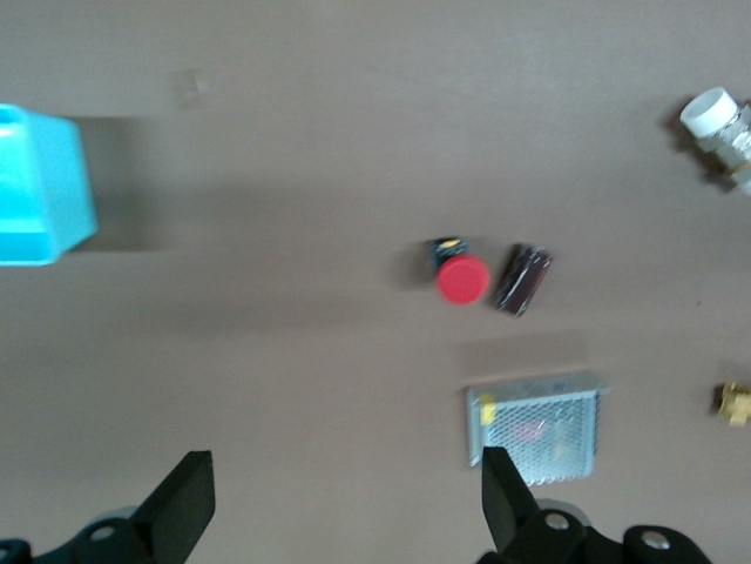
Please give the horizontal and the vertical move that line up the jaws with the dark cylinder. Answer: right 13.9 cm, up 4.8 cm
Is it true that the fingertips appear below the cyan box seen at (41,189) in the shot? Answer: yes
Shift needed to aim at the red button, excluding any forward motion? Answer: right 7.1 cm, up 5.4 cm
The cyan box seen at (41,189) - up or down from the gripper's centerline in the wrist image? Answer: up
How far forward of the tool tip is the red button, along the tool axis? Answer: 18.3 cm
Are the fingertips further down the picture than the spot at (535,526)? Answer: no
